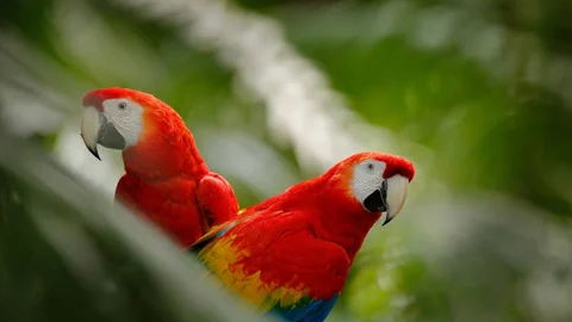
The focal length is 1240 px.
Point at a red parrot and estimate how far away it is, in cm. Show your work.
Position in the image: (305, 239)
Edge pixels: (234, 291), (410, 162)
Apparent span = √((410 - 234)² + (291 - 162)²) = 218 px
Real span ≈ 30.0 cm
Distance from the camera = focal length · real span / apparent span = 1240 · 30.0 / 218 = 170.6 cm
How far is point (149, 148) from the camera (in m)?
1.698
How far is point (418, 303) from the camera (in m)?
2.278
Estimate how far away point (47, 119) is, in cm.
117.1
